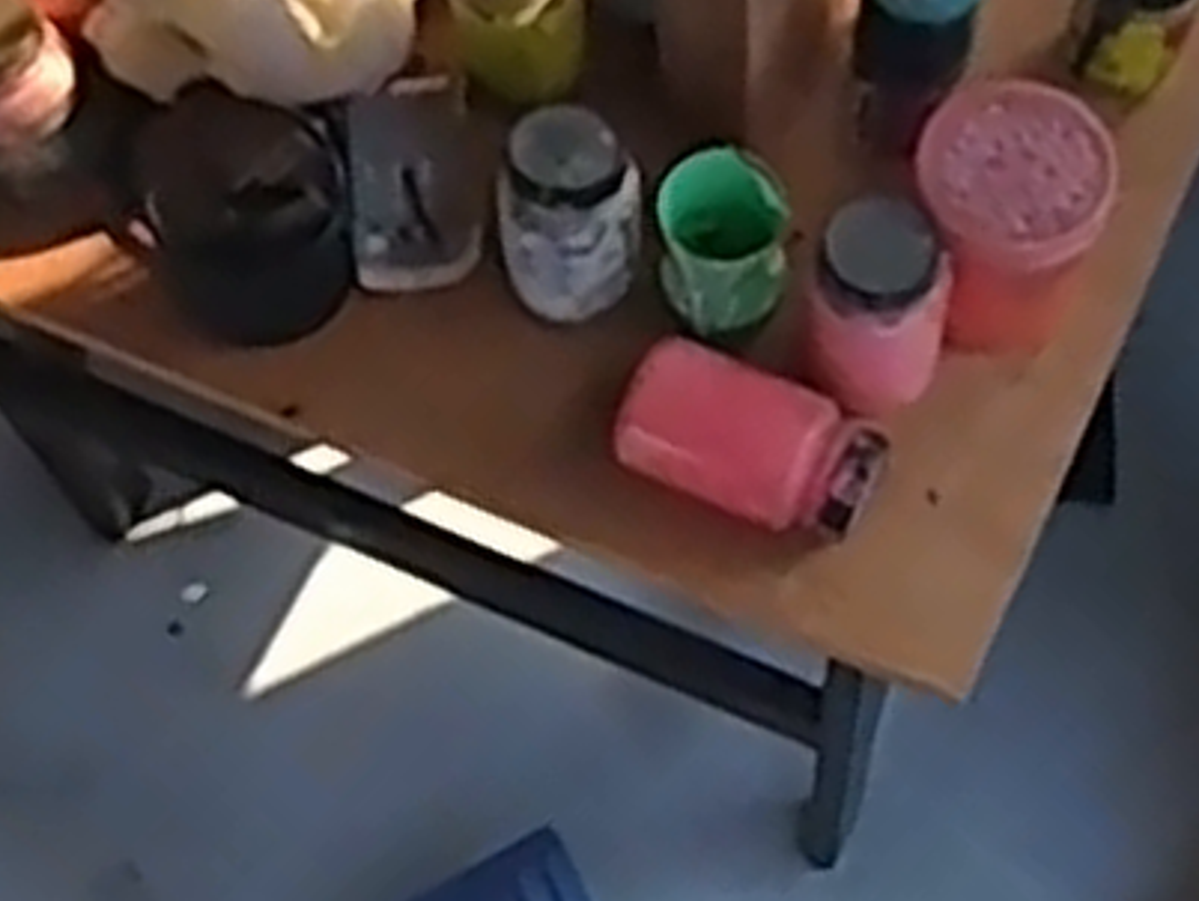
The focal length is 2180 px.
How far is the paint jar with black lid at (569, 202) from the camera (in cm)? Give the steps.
Opposite edges: (569, 103), (569, 328)
Actual size ≈ 10.6 cm
Size in the image = 328 - 103 = 225 px
Distance = focal length * actual size / size in the image = 2180 * 10.6 / 225 = 102.7 cm
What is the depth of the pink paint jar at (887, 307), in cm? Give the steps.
Opposite edges: (891, 194), (866, 420)
Actual size ≈ 10.4 cm
Size in the image = sqrt((891 - 866)^2 + (420 - 194)^2) = 227 px
Distance = focal length * actual size / size in the image = 2180 * 10.4 / 227 = 99.9 cm
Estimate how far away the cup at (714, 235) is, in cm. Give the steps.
Opposite edges: (721, 145), (721, 348)
Actual size ≈ 9.6 cm
Size in the image = 348 - 145 = 203 px
Distance = focal length * actual size / size in the image = 2180 * 9.6 / 203 = 103.1 cm
